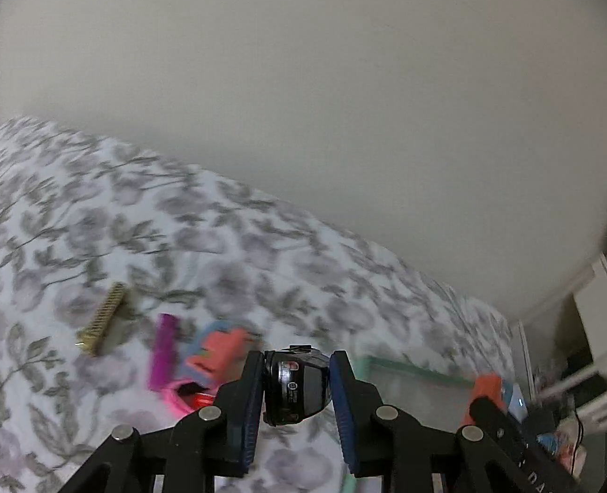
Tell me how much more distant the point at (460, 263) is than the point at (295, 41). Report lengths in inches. Approx. 6.3 inches
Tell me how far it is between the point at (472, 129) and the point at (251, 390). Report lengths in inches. Approx. 16.8 inches
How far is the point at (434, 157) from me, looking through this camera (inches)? Approx. 15.1 inches
